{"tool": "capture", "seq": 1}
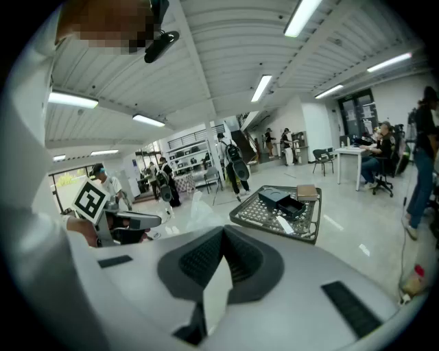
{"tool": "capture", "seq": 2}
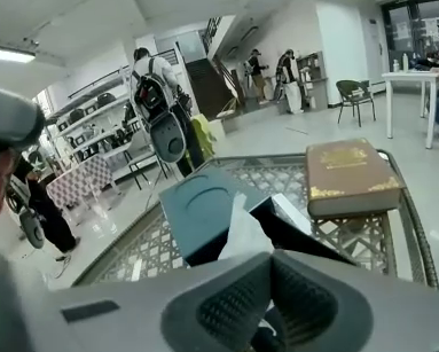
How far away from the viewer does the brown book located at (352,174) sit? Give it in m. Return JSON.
{"answer_m": 0.24}
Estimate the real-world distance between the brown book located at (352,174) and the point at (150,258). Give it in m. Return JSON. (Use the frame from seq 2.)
{"answer_m": 0.43}
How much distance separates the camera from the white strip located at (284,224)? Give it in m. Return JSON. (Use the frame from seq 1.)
{"answer_m": 0.56}
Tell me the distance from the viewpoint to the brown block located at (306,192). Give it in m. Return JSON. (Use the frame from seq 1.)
{"answer_m": 0.69}
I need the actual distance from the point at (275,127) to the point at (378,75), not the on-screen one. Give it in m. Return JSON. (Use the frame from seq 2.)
{"answer_m": 3.42}
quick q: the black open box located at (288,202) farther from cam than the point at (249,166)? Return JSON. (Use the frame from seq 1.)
{"answer": false}
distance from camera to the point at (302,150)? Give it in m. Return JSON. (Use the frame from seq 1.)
{"answer_m": 3.46}
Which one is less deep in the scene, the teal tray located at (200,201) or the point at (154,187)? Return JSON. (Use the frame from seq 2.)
{"answer": "teal tray located at (200,201)"}
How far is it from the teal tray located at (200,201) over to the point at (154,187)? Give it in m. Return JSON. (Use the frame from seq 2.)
{"answer_m": 2.46}
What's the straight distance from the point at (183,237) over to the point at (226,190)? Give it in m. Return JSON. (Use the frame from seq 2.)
{"answer_m": 0.11}
